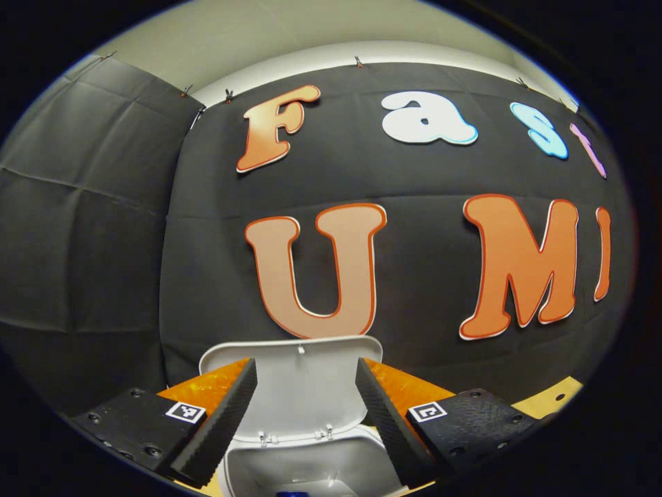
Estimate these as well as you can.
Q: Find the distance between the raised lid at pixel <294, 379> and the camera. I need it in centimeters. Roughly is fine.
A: 20
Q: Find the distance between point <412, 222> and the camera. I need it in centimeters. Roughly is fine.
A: 42
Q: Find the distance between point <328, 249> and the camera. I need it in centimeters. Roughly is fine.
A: 46
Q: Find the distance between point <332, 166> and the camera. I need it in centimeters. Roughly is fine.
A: 50
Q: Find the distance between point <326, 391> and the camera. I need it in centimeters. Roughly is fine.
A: 21
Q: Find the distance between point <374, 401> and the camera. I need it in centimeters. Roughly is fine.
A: 9
